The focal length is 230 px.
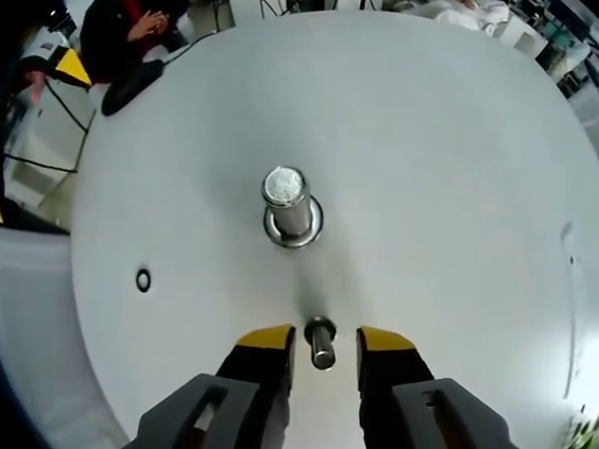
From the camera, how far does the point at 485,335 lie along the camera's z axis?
4.59 inches

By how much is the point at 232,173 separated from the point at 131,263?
0.12 meters

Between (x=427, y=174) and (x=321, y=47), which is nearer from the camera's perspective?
(x=427, y=174)

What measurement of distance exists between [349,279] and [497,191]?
0.16 metres

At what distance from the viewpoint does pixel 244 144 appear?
0.549 ft

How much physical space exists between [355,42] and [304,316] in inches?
11.52

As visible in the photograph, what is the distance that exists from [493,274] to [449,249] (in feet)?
0.17

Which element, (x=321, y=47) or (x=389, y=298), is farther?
(x=321, y=47)

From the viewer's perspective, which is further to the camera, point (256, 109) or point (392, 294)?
point (256, 109)

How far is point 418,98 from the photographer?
17.4 centimetres

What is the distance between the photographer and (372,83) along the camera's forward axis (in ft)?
0.59

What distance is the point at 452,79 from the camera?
185mm

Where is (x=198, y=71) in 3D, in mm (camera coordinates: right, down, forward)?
(-123, -180, 203)

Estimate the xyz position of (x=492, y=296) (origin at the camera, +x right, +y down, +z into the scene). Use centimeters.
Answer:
(15.2, 5.7, 12.4)

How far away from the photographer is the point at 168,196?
0.16 m

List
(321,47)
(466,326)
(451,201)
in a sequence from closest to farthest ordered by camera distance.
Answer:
(466,326)
(451,201)
(321,47)

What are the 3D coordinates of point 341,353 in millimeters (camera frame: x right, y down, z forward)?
(26, 82, 125)

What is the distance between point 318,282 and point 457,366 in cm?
12.9

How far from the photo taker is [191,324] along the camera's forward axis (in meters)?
0.14

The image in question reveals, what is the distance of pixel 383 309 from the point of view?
0.13 m

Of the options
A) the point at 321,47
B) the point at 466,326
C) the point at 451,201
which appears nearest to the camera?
the point at 466,326

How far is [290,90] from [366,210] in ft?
0.43

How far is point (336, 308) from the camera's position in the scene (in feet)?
0.44
